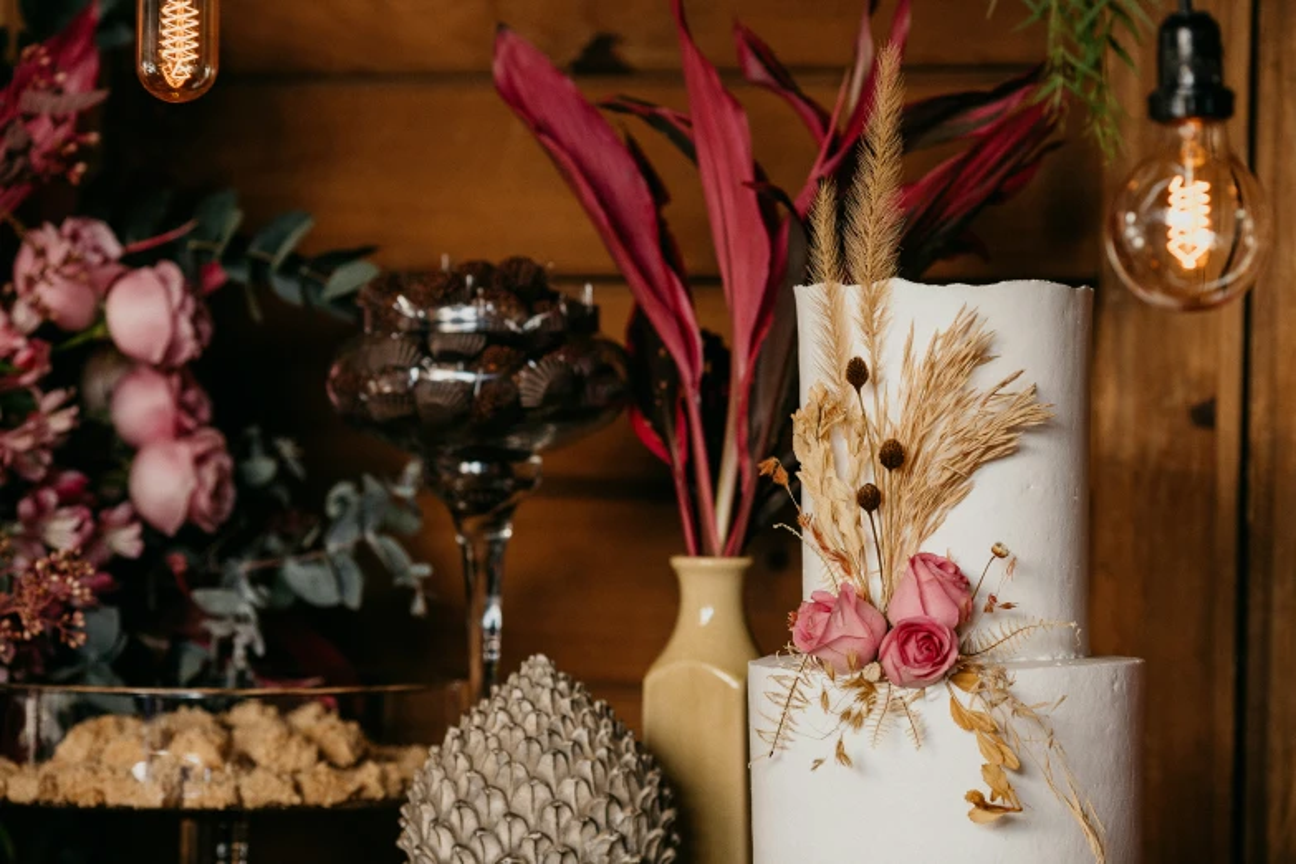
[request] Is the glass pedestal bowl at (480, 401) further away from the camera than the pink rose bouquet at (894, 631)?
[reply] Yes
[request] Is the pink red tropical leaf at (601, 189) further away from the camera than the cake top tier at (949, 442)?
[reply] Yes
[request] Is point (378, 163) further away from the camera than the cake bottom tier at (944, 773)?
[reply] Yes
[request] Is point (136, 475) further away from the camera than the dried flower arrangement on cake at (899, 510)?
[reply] Yes
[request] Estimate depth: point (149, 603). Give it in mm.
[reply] Estimated at 1440 mm.
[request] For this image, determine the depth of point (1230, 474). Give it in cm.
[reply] 144.7 cm.
